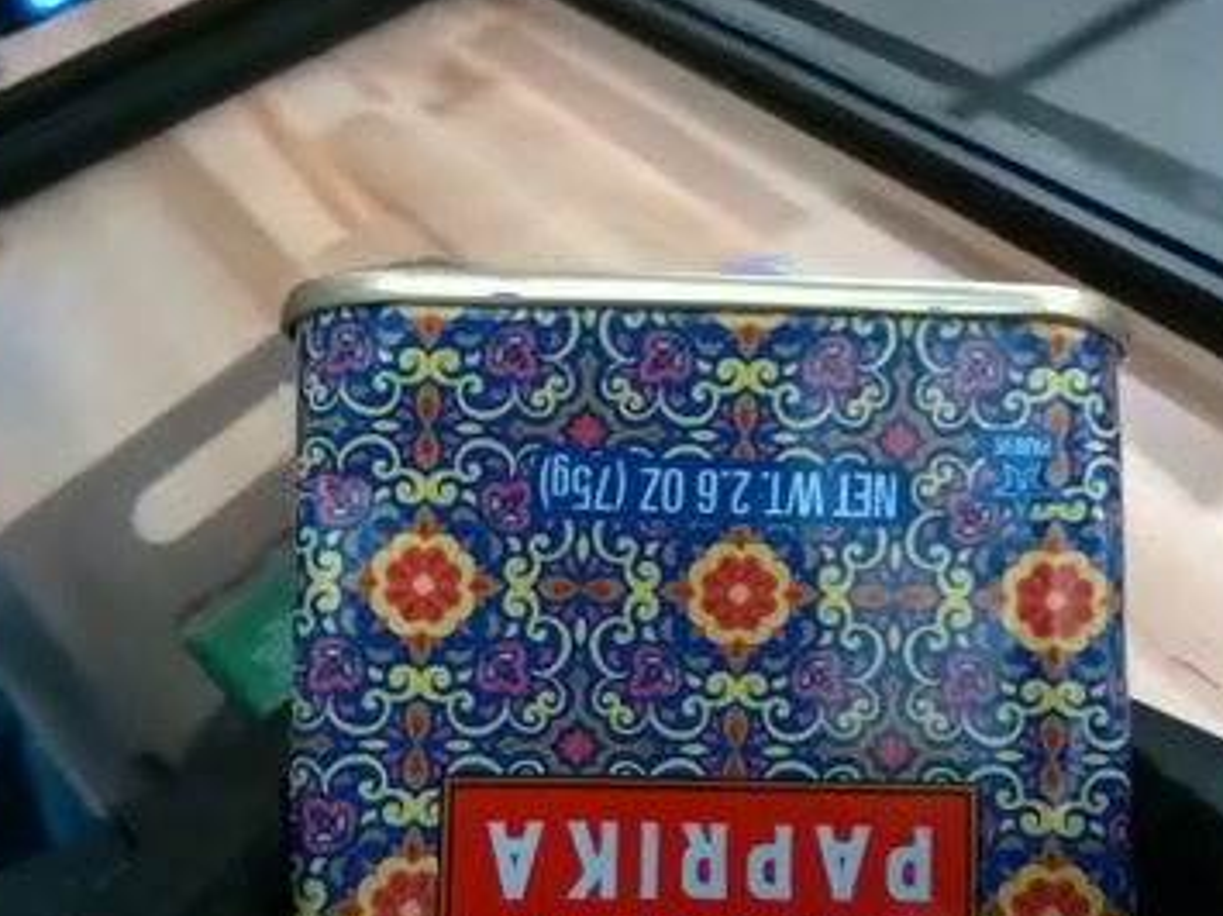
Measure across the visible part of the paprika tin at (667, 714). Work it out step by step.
Physical span ≈ 5.9 cm
Endpoints: (294, 714), (1128, 714)
Span in pixels = 1128 − 294 = 834 px
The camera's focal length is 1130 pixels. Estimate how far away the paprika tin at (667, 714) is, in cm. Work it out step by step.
Distance from the camera = focal length × physical span ÷ span in pixels = 1130 × 5.9 ÷ 834 = 8.0 cm
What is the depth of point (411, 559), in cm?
7.8
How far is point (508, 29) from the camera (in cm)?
52.6
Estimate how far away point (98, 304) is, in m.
0.445
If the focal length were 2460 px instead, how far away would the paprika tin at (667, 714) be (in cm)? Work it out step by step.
Distance from the camera = focal length × physical span ÷ span in pixels = 2460 × 5.9 ÷ 834 = 17.4 cm
